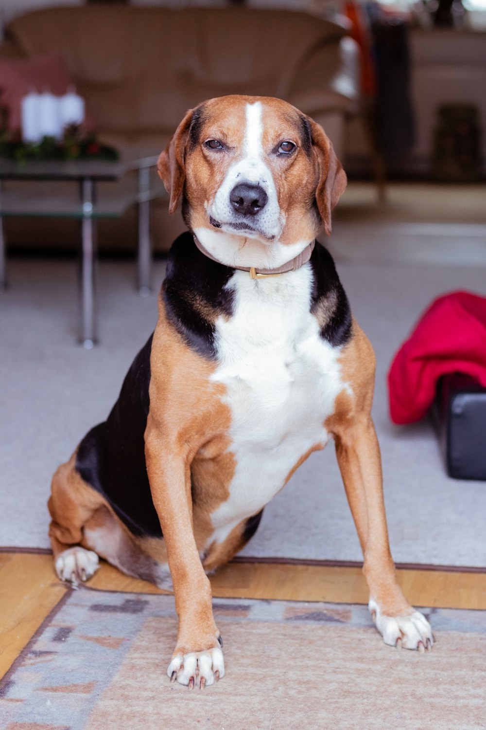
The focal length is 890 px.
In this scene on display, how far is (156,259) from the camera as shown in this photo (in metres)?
5.20

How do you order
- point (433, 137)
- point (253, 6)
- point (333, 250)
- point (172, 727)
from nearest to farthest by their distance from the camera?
point (172, 727) < point (333, 250) < point (253, 6) < point (433, 137)

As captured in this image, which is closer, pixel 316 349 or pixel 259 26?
pixel 316 349

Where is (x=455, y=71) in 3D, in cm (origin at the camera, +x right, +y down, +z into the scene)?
(201, -278, 842)

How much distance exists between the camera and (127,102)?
232 inches

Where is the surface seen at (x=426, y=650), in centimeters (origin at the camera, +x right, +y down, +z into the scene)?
(34, 53, 164)

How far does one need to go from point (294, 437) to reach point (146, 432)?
0.28 meters

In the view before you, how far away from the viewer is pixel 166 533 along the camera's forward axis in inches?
63.0

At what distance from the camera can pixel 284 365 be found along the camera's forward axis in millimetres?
1609

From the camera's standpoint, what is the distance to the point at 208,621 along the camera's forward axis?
157cm

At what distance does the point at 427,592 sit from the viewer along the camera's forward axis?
188cm

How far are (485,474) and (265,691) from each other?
1153mm

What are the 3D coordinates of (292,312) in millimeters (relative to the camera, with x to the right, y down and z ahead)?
(91, -96, 1631)

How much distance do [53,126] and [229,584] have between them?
3141 mm

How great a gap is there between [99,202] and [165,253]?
5.18 feet

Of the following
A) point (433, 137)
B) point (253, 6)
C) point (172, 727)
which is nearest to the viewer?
point (172, 727)

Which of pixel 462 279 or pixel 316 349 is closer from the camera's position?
pixel 316 349

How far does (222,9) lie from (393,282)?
2597 millimetres

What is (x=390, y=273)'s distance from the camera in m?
4.90

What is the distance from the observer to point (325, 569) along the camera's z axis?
1.99 meters

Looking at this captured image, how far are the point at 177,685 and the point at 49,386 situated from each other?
1.81 meters

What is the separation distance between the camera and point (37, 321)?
3975 mm

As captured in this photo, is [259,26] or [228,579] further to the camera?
[259,26]
